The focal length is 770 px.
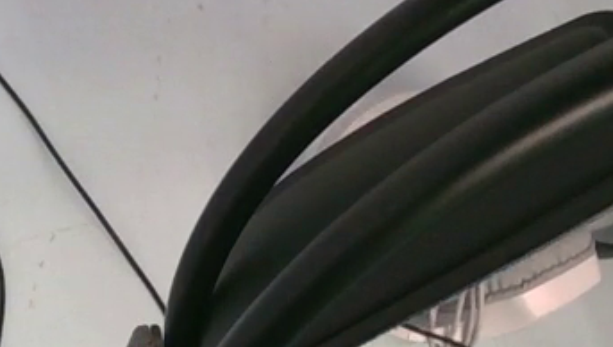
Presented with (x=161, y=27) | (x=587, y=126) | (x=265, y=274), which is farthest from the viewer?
(x=161, y=27)

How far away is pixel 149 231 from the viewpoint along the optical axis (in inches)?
20.26

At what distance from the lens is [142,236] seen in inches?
20.13

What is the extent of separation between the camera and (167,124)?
54.8 centimetres

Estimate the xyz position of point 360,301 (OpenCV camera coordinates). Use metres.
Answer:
(0.006, 0.014, 0.085)

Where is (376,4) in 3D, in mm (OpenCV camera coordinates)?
(54, -138, 661)

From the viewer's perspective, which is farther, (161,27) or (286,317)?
(161,27)

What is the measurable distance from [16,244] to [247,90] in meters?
0.207

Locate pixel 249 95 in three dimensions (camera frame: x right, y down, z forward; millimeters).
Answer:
(-45, -57, 583)

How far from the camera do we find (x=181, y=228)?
1.721 feet

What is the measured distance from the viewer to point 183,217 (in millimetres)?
528

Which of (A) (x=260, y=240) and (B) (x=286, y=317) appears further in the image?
(A) (x=260, y=240)

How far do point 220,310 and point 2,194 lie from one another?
424mm

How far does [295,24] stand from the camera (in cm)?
62.2

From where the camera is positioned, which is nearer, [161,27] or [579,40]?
[579,40]

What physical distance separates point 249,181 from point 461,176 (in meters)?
0.035

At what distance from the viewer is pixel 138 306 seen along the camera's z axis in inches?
19.42

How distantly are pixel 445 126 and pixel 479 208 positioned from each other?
0.047 ft

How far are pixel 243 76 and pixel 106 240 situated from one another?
169 mm

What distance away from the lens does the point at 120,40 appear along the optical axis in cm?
55.5

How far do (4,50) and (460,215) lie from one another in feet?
1.632

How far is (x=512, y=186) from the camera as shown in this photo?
0.263 ft

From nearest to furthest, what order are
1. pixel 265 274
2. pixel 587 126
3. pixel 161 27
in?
pixel 587 126
pixel 265 274
pixel 161 27
